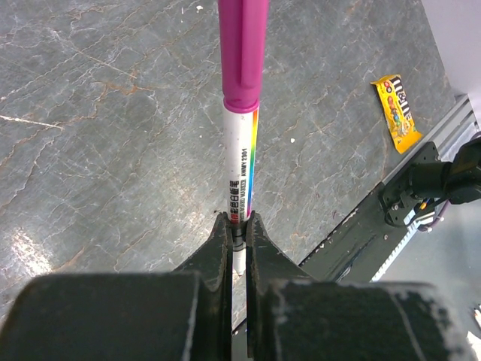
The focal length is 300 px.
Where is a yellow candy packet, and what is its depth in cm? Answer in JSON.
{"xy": [404, 135], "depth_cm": 52.3}
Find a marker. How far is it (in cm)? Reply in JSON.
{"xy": [243, 18], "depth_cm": 6.4}
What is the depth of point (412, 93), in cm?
56.8
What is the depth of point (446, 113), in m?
0.63
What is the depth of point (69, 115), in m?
0.28
